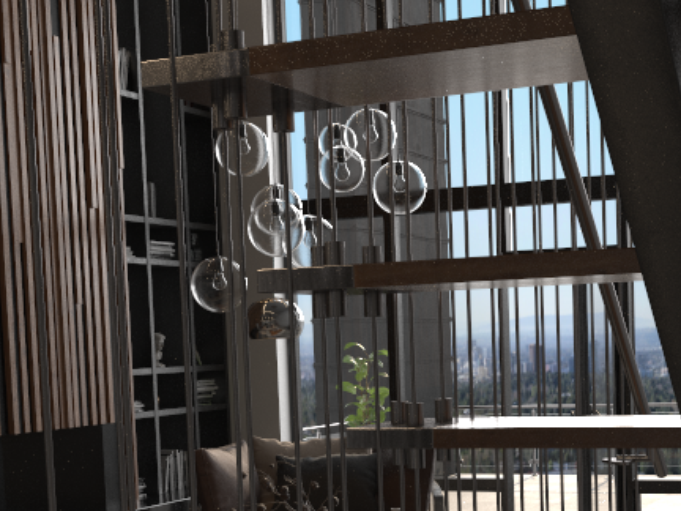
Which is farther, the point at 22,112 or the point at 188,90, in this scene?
the point at 22,112

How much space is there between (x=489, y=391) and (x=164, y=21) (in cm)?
347

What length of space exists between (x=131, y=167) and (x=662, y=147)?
8.55 metres

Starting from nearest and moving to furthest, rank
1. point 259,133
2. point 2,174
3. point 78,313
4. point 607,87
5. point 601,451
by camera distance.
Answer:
point 607,87 < point 259,133 < point 2,174 < point 78,313 < point 601,451

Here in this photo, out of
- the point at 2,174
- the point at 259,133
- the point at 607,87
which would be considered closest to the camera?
the point at 607,87

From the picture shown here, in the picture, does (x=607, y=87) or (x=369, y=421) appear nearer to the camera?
(x=607, y=87)

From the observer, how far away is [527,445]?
187 centimetres

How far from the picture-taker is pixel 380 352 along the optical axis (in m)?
10.1

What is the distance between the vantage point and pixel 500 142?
9.68 metres

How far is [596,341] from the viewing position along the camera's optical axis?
9819 mm

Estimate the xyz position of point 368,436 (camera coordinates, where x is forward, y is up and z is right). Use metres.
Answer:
(1.98, -0.26, 0.04)

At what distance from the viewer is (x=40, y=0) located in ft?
27.9

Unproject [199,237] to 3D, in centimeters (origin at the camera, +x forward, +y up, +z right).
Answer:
(1048, 12, -104)

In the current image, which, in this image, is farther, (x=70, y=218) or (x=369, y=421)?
(x=369, y=421)

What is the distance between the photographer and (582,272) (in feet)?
5.26

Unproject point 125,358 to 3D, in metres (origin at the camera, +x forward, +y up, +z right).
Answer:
(1.37, -0.10, -0.21)

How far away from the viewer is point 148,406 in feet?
31.2

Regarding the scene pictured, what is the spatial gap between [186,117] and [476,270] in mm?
8859

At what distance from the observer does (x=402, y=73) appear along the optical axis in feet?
5.07

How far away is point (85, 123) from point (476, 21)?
7.55 metres

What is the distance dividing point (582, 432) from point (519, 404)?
1.96ft

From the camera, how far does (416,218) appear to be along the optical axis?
10.0m

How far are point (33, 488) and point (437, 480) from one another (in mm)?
2874
